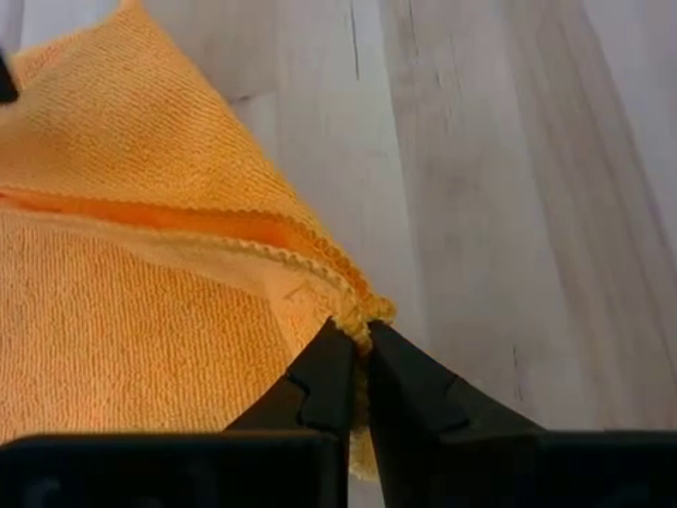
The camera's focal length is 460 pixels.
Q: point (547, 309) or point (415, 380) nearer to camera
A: point (415, 380)
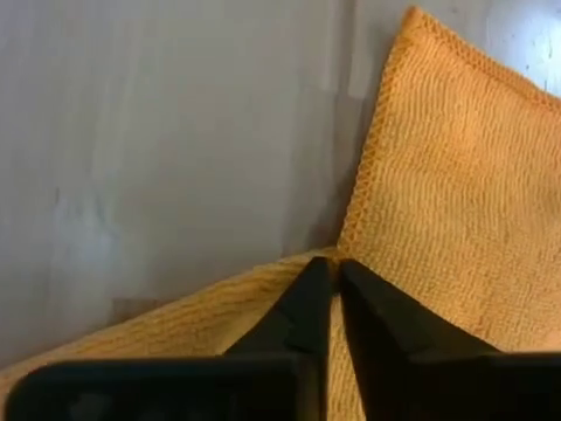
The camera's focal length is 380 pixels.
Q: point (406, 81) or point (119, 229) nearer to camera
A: point (119, 229)
